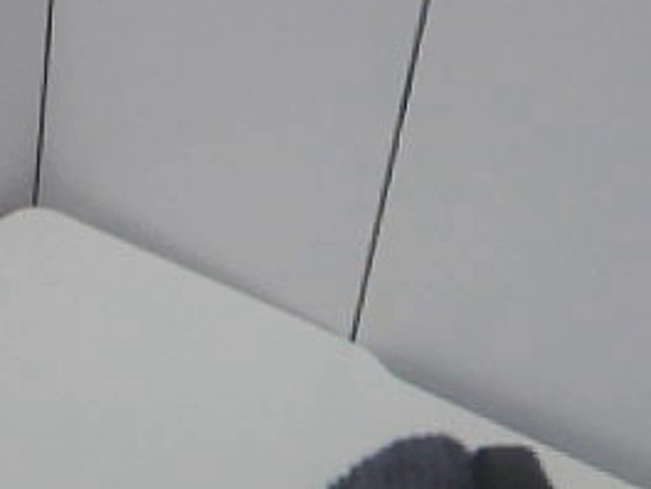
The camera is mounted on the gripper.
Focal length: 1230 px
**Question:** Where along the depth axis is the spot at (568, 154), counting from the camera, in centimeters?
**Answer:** About 72.0 centimeters.

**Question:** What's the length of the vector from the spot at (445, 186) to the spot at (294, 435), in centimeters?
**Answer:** About 17.8 centimeters.

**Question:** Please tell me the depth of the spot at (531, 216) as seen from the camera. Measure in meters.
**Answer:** About 0.748 meters.

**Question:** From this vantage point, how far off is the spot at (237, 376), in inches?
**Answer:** About 30.9 inches.

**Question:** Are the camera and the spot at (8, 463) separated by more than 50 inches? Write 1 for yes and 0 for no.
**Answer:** 0

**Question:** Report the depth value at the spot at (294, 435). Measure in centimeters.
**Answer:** About 74.7 centimeters.

